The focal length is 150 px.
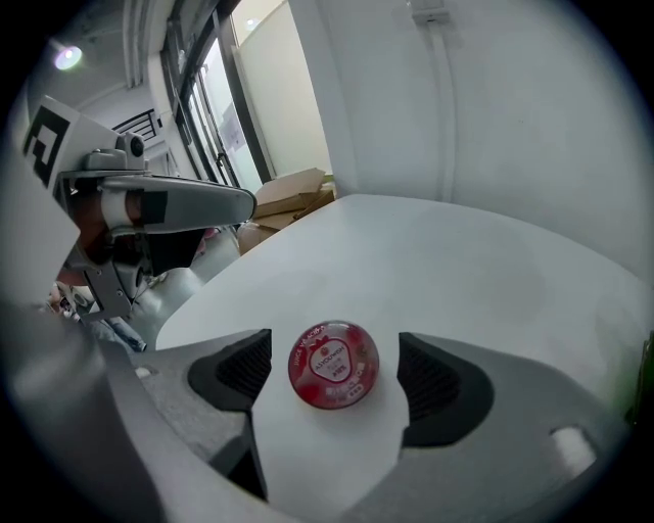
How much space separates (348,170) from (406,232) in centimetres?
33.2

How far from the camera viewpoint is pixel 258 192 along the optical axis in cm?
54.4

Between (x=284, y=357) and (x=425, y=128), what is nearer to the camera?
(x=284, y=357)

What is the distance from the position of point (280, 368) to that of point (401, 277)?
161 millimetres

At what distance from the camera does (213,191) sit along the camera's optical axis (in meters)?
0.081

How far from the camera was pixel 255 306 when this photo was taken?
0.188 m

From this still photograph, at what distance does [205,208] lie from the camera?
0.081 meters

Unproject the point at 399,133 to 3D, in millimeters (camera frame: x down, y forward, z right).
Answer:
(-328, 320, 180)

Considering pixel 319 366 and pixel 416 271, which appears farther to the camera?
pixel 416 271

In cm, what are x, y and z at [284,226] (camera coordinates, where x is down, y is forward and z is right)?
(-9.2, 43.0, -13.2)

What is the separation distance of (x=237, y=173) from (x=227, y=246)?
1.406 meters

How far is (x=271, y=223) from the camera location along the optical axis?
0.472 m

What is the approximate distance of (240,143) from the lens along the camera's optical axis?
111.8 cm

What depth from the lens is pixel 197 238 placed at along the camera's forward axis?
108mm

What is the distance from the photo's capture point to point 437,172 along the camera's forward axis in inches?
12.82

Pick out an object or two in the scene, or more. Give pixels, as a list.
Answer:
- cup (334, 365)

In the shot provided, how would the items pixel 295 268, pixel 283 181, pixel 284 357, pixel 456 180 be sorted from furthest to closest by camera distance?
pixel 283 181
pixel 456 180
pixel 295 268
pixel 284 357

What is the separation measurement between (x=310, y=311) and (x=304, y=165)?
1.067 m
